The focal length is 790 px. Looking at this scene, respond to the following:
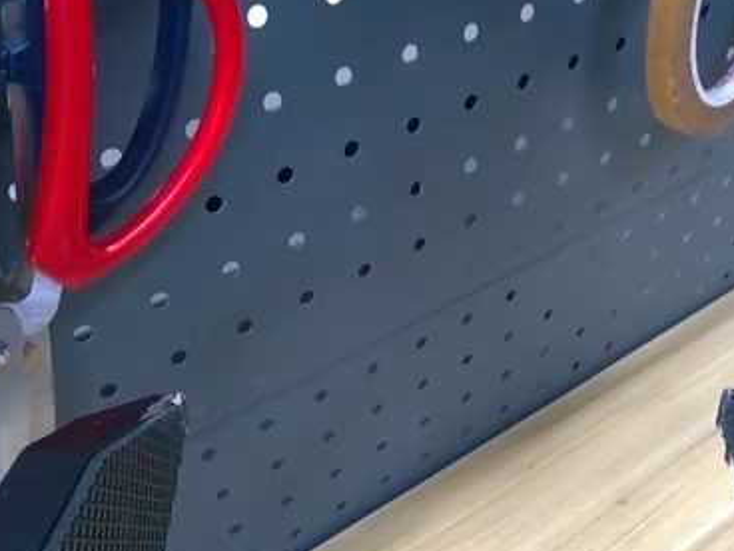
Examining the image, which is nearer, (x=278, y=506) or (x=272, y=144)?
(x=272, y=144)

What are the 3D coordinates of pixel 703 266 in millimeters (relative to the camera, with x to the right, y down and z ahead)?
(183, -5, 424)

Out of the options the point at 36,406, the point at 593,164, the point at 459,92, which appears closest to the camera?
the point at 36,406

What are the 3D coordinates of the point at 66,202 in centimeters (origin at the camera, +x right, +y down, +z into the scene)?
(-6.2, -1.5, 16.6)

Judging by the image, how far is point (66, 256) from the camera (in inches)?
6.82

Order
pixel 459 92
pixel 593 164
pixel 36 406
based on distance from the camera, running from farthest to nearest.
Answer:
1. pixel 593 164
2. pixel 459 92
3. pixel 36 406

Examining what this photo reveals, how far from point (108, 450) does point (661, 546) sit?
31.1cm

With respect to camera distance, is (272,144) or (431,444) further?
(431,444)

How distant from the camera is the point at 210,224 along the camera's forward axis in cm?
22.6

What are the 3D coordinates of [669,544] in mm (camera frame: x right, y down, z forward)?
(132, 117, 330)

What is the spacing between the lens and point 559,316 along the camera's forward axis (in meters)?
0.366

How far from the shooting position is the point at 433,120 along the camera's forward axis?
255 mm

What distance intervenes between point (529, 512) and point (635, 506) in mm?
48

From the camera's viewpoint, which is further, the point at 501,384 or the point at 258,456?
the point at 501,384

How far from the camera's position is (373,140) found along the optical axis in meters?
0.244

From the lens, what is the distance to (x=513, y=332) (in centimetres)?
35.2

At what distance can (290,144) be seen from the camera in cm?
22.7

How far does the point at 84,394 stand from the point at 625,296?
10.57 inches

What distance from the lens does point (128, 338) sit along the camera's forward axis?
23.0 cm

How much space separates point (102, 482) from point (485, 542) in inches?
11.38

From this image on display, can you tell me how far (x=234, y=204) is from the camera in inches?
8.93

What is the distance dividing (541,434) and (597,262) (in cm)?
9.0

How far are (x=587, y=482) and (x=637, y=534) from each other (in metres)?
0.034
